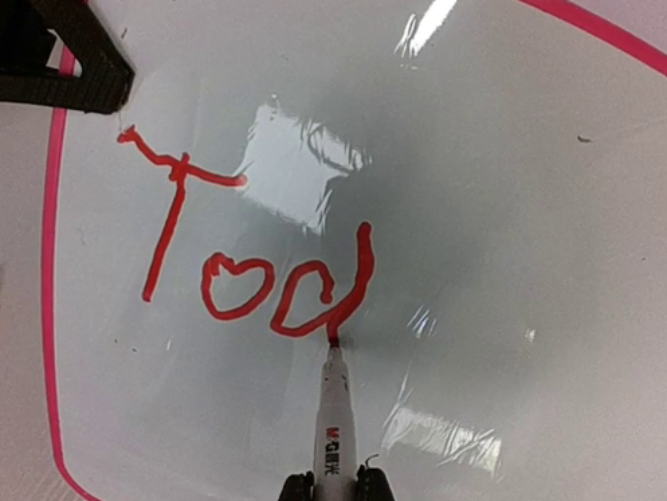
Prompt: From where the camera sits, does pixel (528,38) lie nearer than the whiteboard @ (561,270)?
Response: Yes.

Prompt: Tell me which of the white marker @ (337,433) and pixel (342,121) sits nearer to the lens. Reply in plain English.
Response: Pretty sure it's the white marker @ (337,433).

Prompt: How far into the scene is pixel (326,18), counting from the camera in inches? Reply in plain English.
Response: The depth is 4.9 inches.

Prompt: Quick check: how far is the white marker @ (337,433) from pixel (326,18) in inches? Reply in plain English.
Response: Looks like 4.5 inches.

